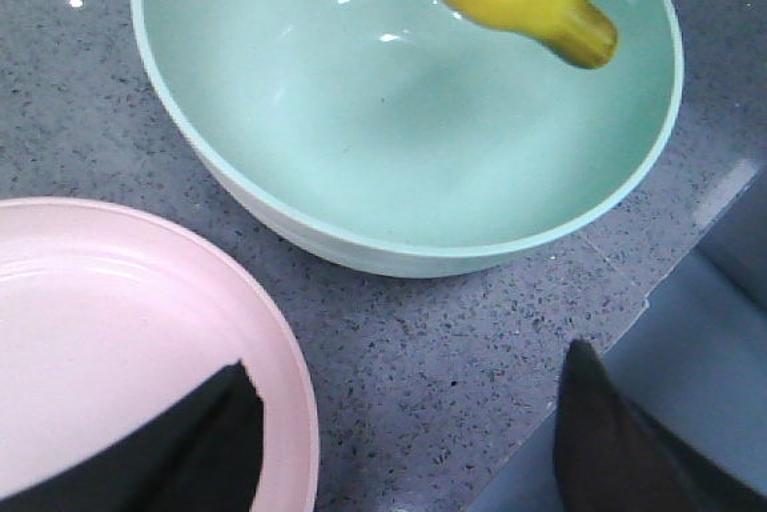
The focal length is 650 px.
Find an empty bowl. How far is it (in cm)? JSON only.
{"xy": [400, 124], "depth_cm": 30.7}
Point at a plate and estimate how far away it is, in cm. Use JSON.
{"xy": [108, 351], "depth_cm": 25.2}
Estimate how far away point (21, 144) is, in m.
0.281
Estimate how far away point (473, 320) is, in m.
0.290
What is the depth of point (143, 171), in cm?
28.7
